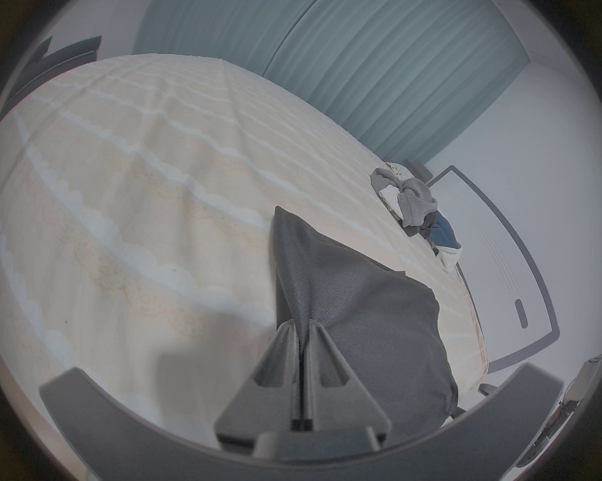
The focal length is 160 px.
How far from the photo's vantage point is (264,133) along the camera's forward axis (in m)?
0.246

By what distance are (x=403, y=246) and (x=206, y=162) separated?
15.26 inches

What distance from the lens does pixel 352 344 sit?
0.390 feet

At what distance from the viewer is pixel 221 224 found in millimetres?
120

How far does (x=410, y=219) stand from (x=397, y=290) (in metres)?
0.272

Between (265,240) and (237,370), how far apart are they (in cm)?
9.7

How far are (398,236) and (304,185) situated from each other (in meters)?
0.262

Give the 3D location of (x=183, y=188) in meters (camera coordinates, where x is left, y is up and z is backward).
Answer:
(0.098, 0.044, -0.115)

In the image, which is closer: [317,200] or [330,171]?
[317,200]

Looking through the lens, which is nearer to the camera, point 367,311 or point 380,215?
point 367,311

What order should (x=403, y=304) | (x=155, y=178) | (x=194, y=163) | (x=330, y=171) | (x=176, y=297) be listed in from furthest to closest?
(x=330, y=171), (x=403, y=304), (x=194, y=163), (x=155, y=178), (x=176, y=297)

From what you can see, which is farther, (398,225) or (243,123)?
(398,225)

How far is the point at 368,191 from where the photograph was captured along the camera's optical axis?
382 mm

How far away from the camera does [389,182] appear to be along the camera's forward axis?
0.438 metres

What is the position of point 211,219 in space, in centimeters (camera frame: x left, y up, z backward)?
(6.9, 1.7, -11.7)

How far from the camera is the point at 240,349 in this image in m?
0.081

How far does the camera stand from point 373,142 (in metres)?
1.315

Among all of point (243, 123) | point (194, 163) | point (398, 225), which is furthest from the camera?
point (398, 225)

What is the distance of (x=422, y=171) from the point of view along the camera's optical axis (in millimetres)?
1282

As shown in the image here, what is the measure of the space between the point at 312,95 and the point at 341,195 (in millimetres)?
1364

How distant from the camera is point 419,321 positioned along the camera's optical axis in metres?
0.183

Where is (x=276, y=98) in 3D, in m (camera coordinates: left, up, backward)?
(0.091, 0.530, -0.481)

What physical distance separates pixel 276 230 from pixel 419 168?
181.8 cm
